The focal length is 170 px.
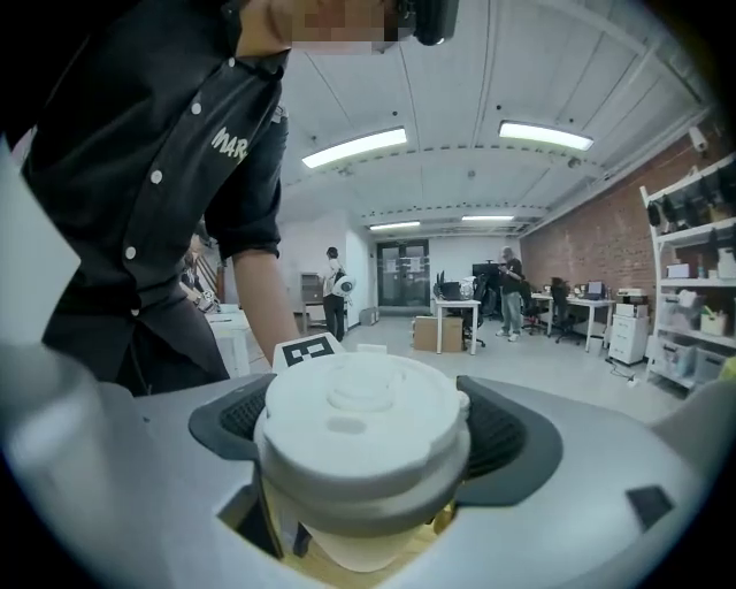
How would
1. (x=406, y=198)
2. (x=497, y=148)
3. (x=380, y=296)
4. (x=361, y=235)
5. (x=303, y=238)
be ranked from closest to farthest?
(x=497, y=148)
(x=406, y=198)
(x=303, y=238)
(x=361, y=235)
(x=380, y=296)

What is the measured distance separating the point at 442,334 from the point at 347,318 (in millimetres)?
2162

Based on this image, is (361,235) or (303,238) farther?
(361,235)

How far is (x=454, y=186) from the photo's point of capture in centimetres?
290.9

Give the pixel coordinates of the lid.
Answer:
(362,420)

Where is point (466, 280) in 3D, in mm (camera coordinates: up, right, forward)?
(219, 2473, 3868)

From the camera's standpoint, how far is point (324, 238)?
13.543 feet

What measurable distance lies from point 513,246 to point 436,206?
2.951 metres

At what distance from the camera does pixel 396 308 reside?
224.67 inches

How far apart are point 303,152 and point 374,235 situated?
12.937ft

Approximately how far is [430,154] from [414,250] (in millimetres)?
3482

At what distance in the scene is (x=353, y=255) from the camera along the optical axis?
172.49 inches

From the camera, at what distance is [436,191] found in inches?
124.79

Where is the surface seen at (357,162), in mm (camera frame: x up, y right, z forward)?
(1991, -104, 2410)

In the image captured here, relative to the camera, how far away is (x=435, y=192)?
321.4cm

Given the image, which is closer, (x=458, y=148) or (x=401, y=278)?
(x=458, y=148)

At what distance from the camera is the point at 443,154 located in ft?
6.771

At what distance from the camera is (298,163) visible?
7.705 ft
